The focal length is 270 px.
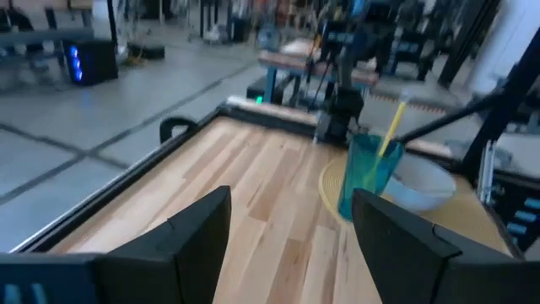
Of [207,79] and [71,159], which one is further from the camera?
[207,79]

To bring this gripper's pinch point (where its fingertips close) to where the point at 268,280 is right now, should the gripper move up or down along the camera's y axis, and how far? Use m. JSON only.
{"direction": "down", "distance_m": 0.172}

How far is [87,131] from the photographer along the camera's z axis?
2.27 m

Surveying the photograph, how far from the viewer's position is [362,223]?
0.10 m

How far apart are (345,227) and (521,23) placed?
11.588 feet

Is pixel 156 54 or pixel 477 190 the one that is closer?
pixel 477 190

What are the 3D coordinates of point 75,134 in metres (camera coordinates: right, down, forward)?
(-1.594, -0.157, 2.193)

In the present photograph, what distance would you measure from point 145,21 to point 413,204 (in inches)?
218.25

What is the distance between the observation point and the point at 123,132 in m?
2.32

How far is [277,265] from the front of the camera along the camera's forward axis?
1.426 ft

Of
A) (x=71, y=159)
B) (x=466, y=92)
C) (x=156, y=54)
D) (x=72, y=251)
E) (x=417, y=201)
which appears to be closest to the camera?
(x=72, y=251)

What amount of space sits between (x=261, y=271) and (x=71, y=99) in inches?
124.33

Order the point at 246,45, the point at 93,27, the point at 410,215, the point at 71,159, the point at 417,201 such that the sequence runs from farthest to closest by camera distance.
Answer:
the point at 246,45 > the point at 93,27 > the point at 71,159 > the point at 417,201 > the point at 410,215

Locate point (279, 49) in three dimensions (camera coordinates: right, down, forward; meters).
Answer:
(0.053, -0.724, 1.888)

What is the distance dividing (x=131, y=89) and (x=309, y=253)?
3.30 metres

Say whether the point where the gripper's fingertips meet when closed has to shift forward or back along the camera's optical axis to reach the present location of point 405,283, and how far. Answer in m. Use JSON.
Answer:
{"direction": "back", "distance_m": 0.037}

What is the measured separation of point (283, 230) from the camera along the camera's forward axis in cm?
49.8

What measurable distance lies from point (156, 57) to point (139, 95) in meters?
1.51

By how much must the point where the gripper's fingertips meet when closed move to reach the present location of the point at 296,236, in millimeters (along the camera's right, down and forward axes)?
(34, 129, 379)

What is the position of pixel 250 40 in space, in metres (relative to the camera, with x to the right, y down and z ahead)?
(-0.389, -2.022, 4.837)

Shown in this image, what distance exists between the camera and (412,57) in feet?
1.76

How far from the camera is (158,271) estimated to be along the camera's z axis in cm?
4.8

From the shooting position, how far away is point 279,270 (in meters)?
0.43

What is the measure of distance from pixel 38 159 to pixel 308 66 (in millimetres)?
1950

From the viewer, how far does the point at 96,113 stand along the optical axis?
2.54m

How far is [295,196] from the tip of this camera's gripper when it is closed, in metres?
0.48
